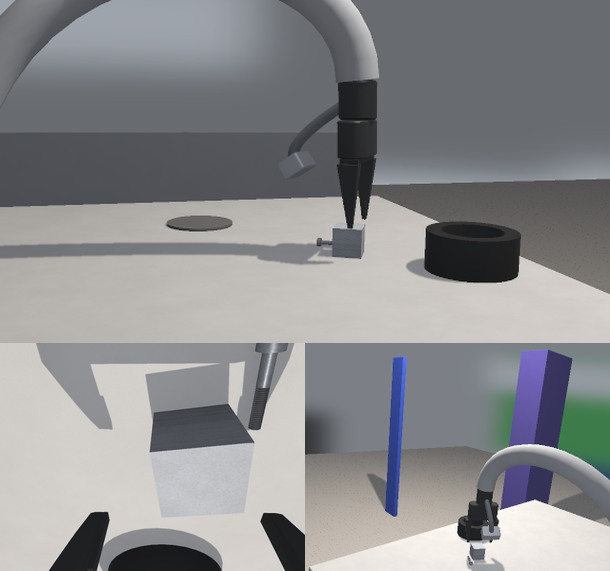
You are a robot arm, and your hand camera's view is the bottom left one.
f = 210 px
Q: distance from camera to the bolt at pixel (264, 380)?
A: Estimated at 90 mm.
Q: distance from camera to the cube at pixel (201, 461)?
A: Estimated at 80 mm.
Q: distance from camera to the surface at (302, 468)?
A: Estimated at 125 mm.
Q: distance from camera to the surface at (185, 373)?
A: Estimated at 97 mm.
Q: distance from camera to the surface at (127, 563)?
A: Estimated at 173 mm.
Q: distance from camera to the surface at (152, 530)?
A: Estimated at 166 mm.
